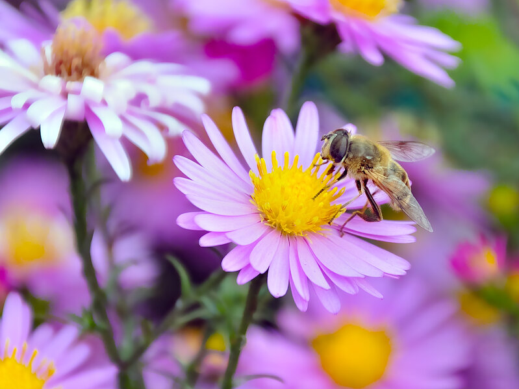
Input: depth from camera for the yellow disc floret located at 294,196
Output: Maybe 126 mm.
Input: From this photo, how wide is the yellow disc floret located at 294,196?
Output: 11 mm or so.
